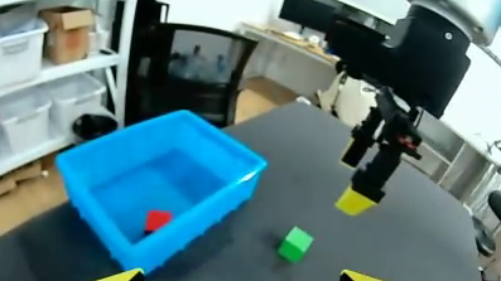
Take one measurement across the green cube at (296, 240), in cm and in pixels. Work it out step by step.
True size ≈ 4.5 cm
Opposite edges: (284, 258), (304, 231)
Apparent size = sqrt((304 - 284)^2 + (258 - 231)^2) = 34 px
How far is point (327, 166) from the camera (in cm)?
55.5
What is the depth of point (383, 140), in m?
0.19
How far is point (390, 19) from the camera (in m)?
2.51
